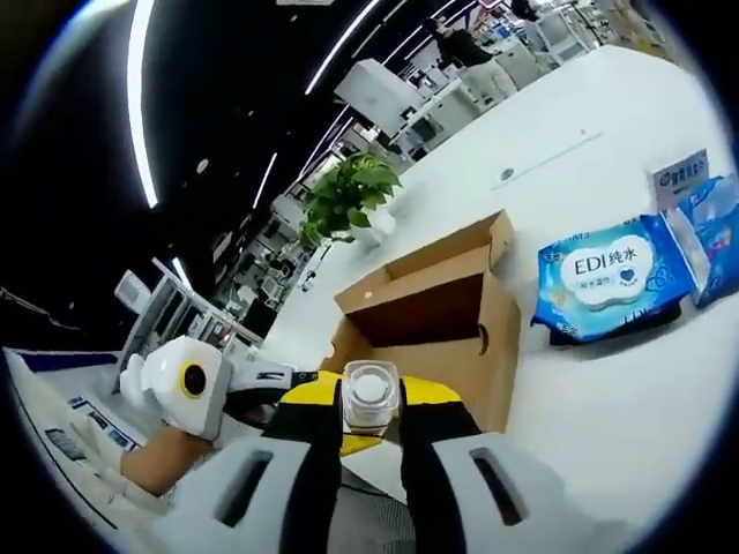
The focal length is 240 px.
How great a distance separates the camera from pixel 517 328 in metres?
0.234

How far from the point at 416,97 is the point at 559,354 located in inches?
223.46

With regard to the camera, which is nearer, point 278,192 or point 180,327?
point 180,327

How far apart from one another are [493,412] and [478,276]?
13.6 centimetres

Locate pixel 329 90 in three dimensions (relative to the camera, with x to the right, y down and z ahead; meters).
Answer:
(-0.911, -4.042, 4.243)

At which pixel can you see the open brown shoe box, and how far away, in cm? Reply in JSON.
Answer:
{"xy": [430, 335], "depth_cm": 35.5}

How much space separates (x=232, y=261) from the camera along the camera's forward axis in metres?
5.823

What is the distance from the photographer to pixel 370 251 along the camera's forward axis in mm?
839

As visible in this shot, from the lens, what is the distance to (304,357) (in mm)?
741

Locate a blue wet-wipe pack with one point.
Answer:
[606, 277]

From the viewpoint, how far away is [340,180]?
67.0 cm

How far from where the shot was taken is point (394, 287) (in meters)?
0.426

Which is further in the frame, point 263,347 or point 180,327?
point 180,327

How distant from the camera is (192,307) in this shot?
9.236 feet

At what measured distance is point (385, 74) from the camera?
4.058m

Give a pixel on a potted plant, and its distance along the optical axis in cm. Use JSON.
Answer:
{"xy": [348, 199], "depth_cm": 68.4}

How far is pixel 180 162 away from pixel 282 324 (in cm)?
263.3

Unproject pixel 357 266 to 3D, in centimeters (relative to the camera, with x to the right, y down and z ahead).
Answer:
(-4.7, -2.3, 85.2)

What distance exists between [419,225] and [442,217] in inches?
3.51
